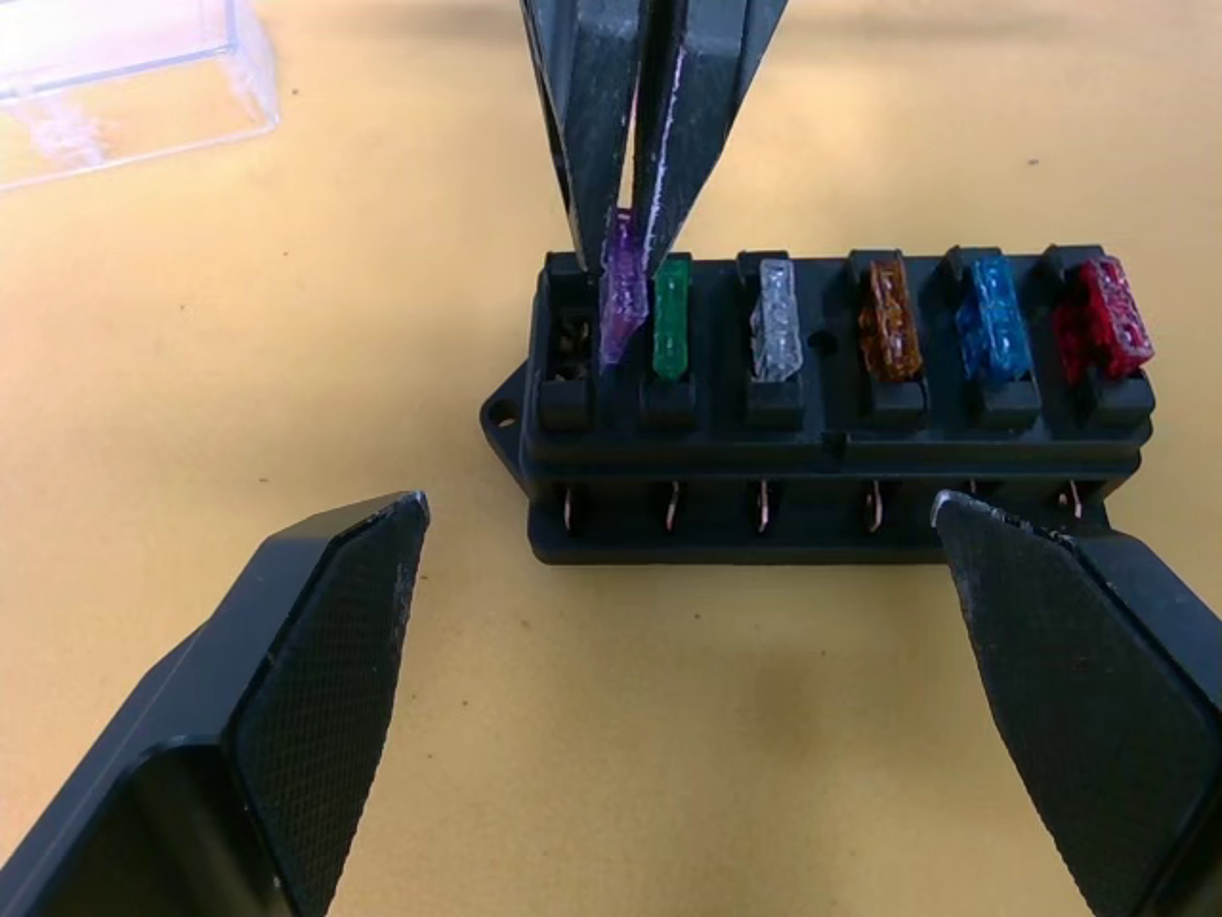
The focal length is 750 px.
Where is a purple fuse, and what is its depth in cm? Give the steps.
Location: (623, 285)
Edge pixels: (624, 209), (624, 356)
Span in the image = 356 − 209 = 147 px
Real span ≈ 2.1 cm
Distance = focal length × real span / span in the image = 750 × 2.1 / 147 = 10.7 cm
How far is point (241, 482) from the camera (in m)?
0.14
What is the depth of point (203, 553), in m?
0.13
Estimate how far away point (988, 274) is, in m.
0.11
